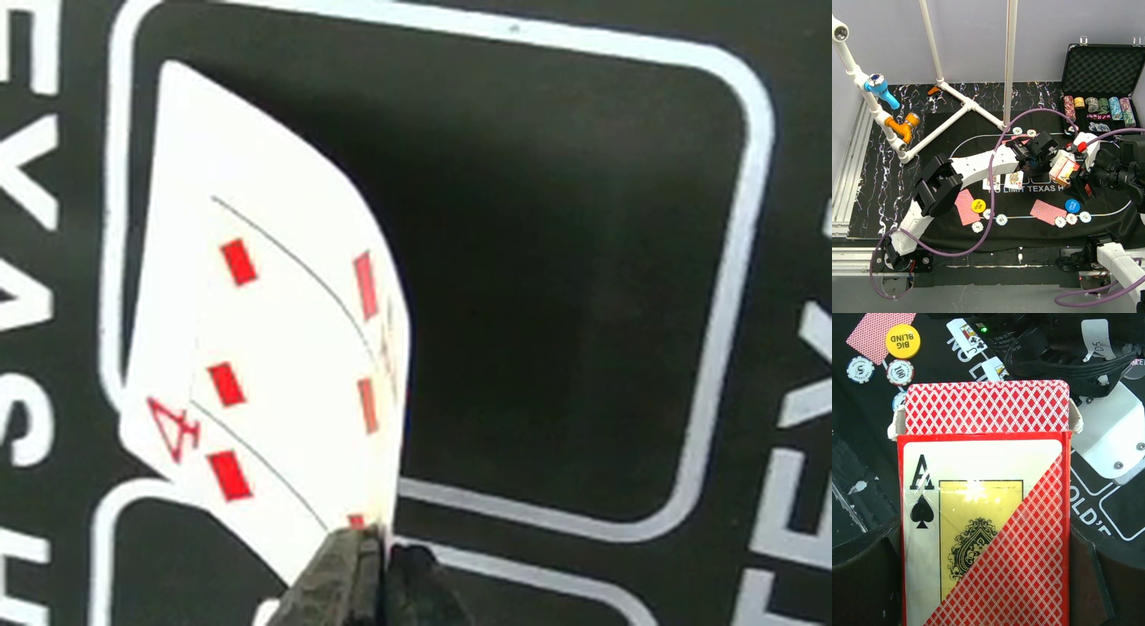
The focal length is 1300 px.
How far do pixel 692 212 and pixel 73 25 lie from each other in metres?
0.094

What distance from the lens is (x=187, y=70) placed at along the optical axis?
0.189 metres

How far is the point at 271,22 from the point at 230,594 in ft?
0.298

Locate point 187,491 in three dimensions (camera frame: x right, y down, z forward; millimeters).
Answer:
(-36, 29, 205)

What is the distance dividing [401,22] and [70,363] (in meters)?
0.076

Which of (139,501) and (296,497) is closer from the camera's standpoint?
(296,497)

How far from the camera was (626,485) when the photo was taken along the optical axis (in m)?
0.188

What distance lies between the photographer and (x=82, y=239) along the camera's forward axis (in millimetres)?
202

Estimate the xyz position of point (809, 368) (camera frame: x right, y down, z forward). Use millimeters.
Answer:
(53, 8, 177)

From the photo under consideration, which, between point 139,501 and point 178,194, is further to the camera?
point 139,501

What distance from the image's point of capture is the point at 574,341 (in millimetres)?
185

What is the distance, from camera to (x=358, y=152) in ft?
0.613

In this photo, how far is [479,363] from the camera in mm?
190

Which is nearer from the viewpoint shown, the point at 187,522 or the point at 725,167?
the point at 725,167

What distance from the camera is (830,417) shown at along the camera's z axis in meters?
0.178

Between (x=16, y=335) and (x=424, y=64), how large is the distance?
80 mm

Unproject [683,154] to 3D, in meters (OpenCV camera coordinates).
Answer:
(0.035, -0.021, 0.175)

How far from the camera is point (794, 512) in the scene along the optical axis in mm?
182

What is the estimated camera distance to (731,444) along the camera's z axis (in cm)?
18.3

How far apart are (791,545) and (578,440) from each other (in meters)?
0.034

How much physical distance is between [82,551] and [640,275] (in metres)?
0.105
